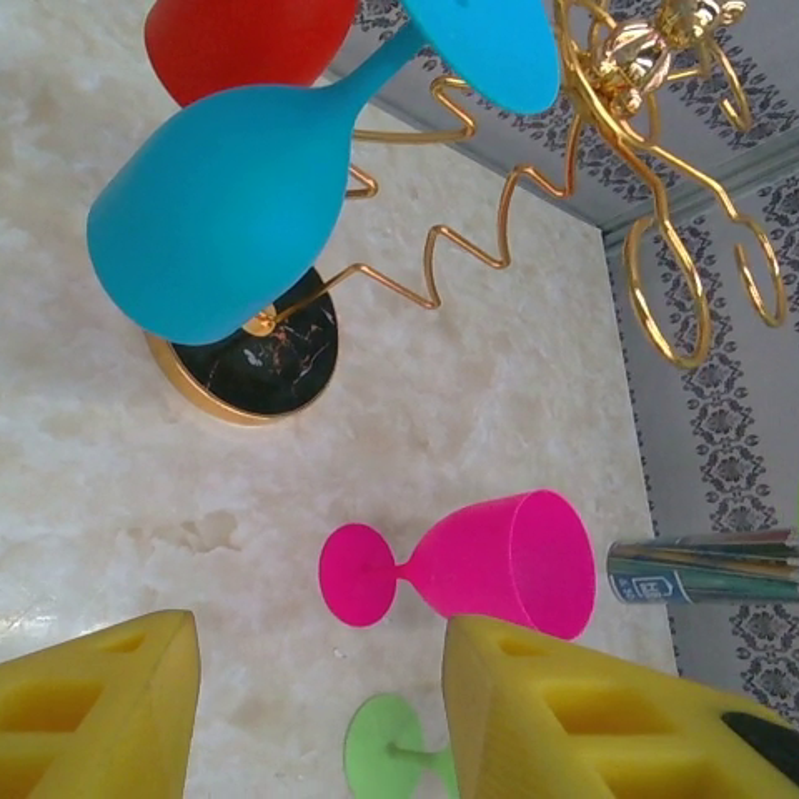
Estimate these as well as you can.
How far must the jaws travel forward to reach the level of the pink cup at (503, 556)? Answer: around 8 inches
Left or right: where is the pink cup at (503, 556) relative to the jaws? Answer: right
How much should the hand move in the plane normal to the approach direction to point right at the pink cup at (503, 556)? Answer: right by 4 inches and down by 6 inches
